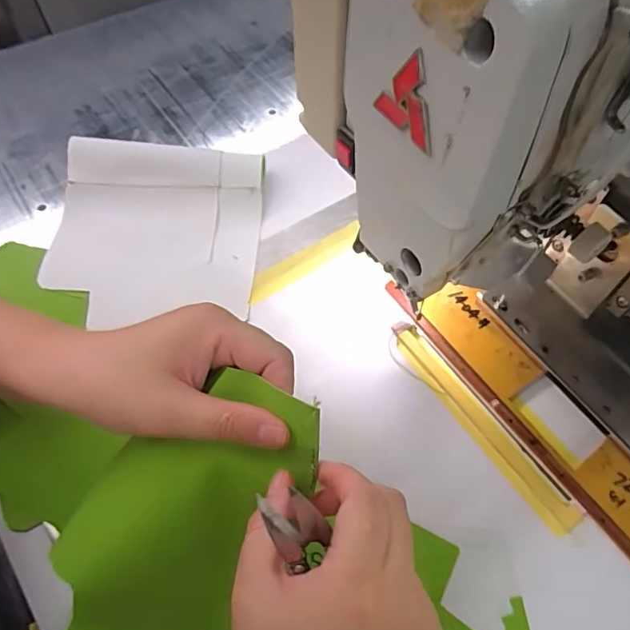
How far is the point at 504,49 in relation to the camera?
0.174 metres

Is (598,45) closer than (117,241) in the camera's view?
Yes

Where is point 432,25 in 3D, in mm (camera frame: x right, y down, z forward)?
(45, -106, 192)

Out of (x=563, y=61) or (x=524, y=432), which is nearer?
(x=563, y=61)

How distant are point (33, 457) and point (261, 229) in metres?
0.251

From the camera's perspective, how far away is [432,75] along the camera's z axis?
201 mm

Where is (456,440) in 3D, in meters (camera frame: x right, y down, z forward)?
(0.104, 0.093, 0.341)

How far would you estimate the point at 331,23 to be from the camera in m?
0.262

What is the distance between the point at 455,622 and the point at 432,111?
0.283 m

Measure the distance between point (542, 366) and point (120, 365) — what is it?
294 millimetres

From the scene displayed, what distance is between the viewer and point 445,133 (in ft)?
0.675

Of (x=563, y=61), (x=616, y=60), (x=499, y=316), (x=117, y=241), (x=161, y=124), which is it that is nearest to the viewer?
(x=563, y=61)

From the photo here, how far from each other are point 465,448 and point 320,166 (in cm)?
29.4

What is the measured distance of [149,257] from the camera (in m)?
0.453

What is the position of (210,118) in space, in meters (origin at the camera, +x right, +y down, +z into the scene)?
(-0.105, -0.198, 0.539)

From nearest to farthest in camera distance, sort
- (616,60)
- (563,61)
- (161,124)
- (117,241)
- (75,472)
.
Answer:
(563,61)
(616,60)
(75,472)
(117,241)
(161,124)

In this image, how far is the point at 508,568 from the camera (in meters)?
0.291

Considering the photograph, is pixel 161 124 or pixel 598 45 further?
pixel 161 124

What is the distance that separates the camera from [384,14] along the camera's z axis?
21.2 cm

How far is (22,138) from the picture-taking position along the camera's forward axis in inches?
20.49

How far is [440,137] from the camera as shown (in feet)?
0.684

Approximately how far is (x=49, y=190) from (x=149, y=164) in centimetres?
10.1

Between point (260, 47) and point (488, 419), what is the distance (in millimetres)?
490
